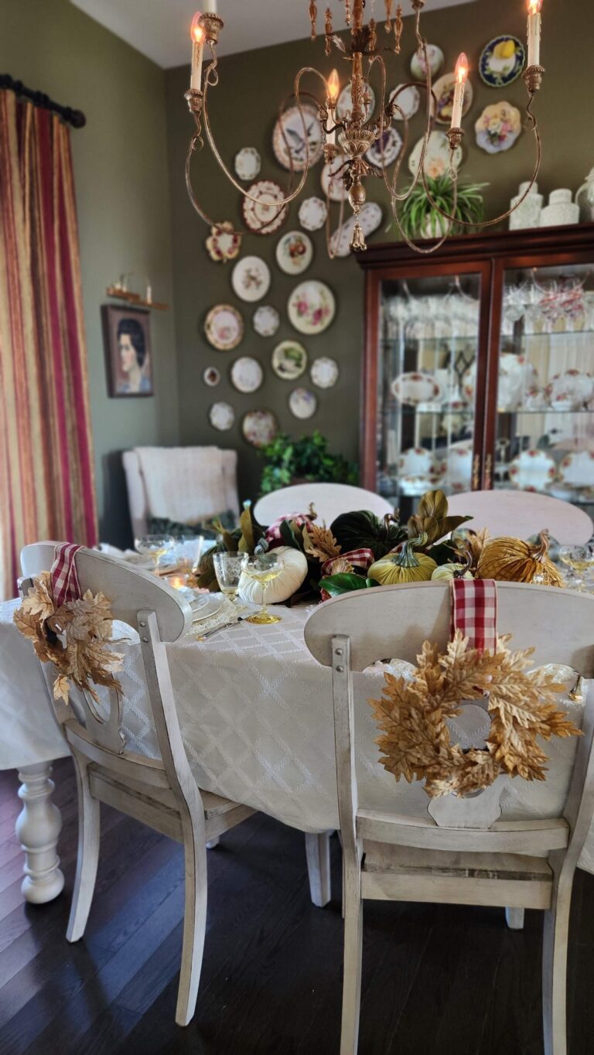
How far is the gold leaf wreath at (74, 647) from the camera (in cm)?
110.1
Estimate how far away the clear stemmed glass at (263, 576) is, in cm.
134.1
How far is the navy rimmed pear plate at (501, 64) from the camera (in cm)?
291.6
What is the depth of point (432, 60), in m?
2.98
